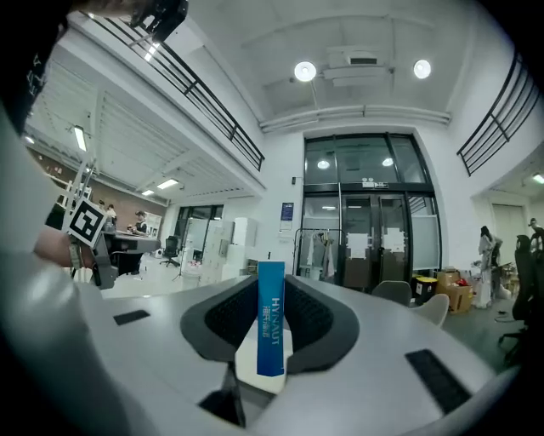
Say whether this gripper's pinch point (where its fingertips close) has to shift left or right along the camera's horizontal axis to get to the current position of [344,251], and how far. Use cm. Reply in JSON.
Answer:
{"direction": "right", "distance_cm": 157.3}

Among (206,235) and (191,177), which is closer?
(191,177)

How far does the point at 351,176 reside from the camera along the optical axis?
2924mm

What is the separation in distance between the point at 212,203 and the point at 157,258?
334.3 centimetres

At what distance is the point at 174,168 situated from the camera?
7.833ft

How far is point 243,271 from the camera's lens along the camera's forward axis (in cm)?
262.3

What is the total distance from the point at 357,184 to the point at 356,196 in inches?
11.39

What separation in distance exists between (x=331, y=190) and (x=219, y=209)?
145.77 inches

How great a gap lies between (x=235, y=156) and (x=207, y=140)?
1.919 feet

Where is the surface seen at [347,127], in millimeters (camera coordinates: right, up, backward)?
(2130, 2489, -2966)

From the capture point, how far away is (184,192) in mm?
4384

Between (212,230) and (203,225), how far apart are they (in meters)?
1.42

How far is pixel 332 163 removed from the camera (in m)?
3.22

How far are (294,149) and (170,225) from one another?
5803 millimetres

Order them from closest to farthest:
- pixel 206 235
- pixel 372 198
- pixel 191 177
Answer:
pixel 372 198 → pixel 191 177 → pixel 206 235

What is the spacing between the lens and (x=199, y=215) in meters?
4.72

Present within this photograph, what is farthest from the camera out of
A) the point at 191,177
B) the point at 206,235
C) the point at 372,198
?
the point at 206,235

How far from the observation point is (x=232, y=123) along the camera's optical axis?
2.58m

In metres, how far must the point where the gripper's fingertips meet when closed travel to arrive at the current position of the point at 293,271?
2.80

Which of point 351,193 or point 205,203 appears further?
point 205,203

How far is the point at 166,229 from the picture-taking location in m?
4.88

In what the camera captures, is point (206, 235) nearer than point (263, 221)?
No

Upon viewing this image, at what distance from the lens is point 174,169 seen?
111.35 inches

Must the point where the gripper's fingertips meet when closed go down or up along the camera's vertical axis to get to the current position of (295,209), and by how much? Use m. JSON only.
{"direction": "up", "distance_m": 0.182}

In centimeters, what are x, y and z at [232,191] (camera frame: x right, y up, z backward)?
(-123.8, 72.3, -385.2)

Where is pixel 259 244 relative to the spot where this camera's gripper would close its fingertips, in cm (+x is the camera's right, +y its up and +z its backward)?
(-30.6, -68.2, -296.9)

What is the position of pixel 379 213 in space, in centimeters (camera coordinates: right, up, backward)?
(241.7, 2.8, -242.8)
